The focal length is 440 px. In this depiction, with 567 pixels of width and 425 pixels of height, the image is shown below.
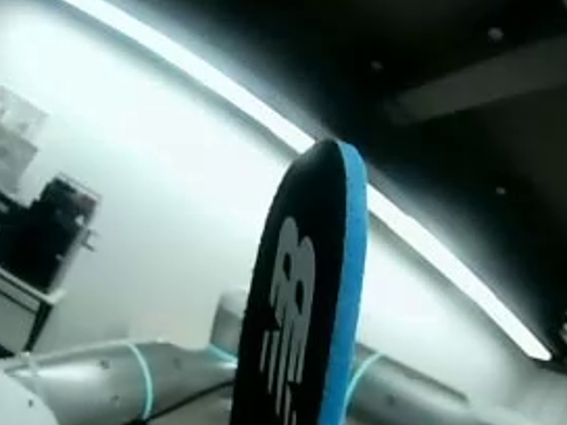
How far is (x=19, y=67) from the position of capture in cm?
279.4

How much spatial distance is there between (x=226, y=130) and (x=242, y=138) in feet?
0.466

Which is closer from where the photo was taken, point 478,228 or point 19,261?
point 19,261

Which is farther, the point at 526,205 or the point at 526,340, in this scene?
the point at 526,340

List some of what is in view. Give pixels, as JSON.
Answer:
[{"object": "insole", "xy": [301, 353]}]

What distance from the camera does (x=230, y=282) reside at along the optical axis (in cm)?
316.0

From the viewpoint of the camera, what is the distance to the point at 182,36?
2.761m

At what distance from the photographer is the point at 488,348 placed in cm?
406.2

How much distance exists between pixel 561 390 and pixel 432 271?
2408 millimetres

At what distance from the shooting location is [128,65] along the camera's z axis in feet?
10.090

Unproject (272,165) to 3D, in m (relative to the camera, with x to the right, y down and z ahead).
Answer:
(-0.088, -0.363, 3.374)

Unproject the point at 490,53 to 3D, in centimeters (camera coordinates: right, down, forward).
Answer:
(102.9, -88.3, 200.5)

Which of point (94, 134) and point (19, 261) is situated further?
point (94, 134)

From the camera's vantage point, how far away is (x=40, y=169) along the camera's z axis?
2766 mm

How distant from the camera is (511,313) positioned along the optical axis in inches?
142.42

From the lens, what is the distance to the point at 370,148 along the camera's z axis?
11.104ft

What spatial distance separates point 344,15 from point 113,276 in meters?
2.393

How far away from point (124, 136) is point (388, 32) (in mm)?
1936
